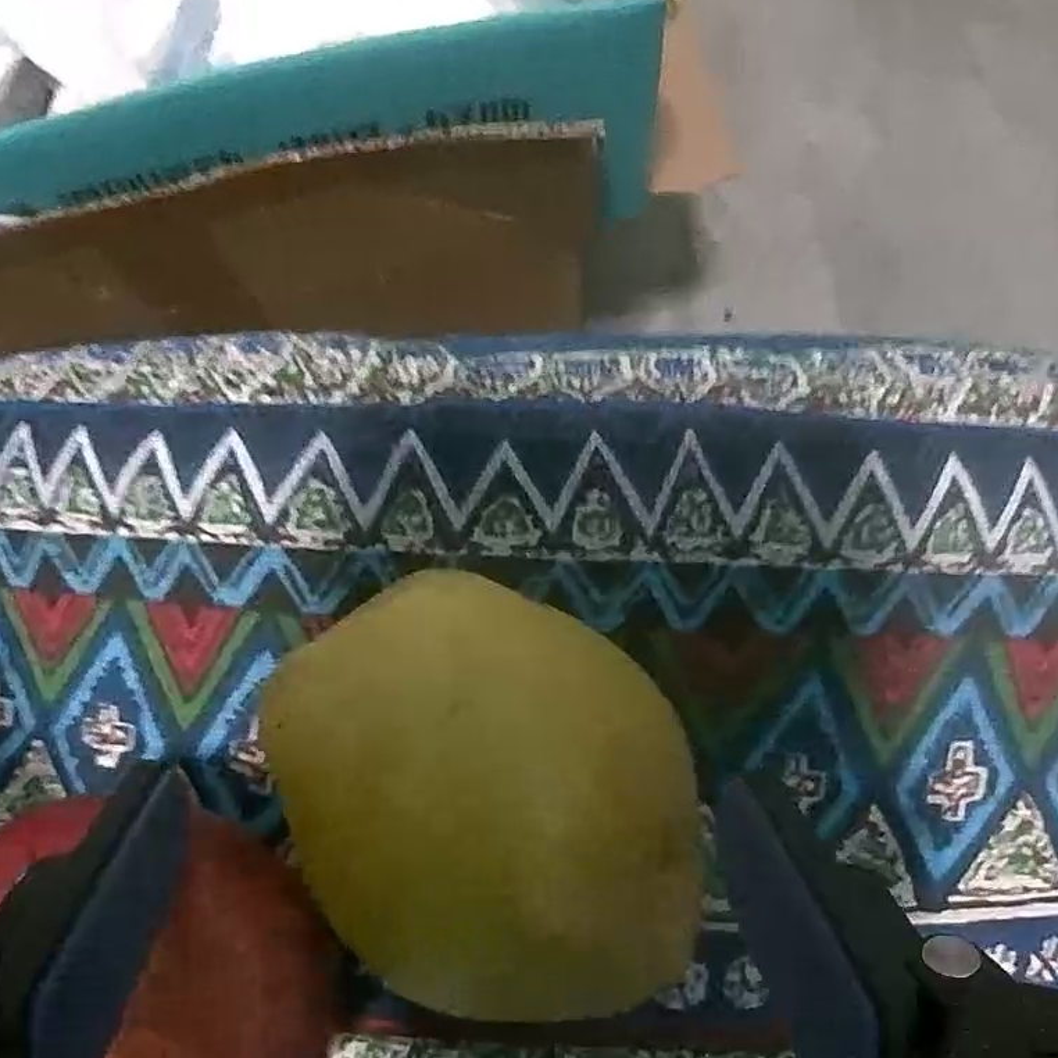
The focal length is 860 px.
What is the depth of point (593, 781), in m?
0.11
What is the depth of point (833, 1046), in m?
0.07
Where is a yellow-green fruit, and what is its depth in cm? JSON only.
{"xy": [483, 775], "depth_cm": 10.8}
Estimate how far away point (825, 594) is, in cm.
15.3
